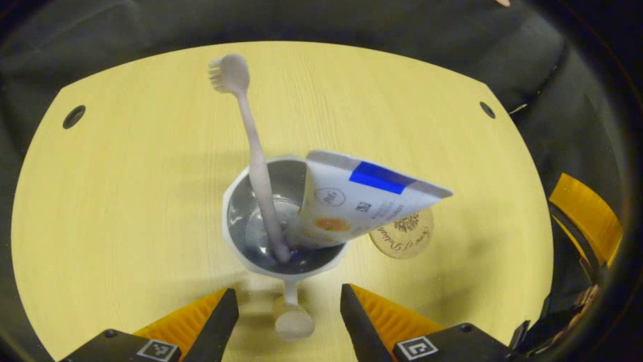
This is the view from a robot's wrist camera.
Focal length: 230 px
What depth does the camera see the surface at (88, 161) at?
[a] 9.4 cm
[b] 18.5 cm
[b] 18.5 cm
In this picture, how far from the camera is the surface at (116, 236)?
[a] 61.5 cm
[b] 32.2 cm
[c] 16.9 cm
[c] 16.9 cm
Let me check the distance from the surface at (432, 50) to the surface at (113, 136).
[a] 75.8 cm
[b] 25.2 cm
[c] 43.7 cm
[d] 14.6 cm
[a] 75.8 cm
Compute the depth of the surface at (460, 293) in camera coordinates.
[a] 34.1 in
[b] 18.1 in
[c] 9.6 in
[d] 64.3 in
[c] 9.6 in
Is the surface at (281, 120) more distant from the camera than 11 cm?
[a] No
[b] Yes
[b] Yes
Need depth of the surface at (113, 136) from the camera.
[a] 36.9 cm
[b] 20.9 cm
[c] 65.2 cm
[b] 20.9 cm
